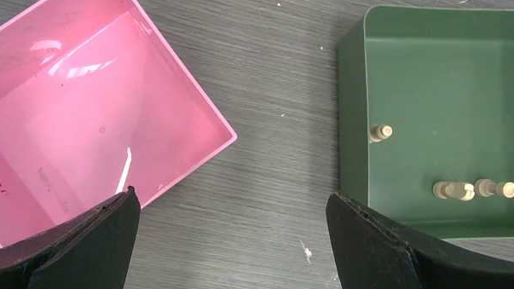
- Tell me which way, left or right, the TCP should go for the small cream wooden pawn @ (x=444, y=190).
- The answer is right.
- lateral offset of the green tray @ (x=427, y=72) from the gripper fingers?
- Roughly 18.0 cm right for the green tray @ (x=427, y=72).
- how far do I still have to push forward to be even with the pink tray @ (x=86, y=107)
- Looks like 13.5 cm.
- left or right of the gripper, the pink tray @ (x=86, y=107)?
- left
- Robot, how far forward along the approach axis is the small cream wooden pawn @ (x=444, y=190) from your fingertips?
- Looks like 8.7 cm.
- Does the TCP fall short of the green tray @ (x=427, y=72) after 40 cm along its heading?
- no
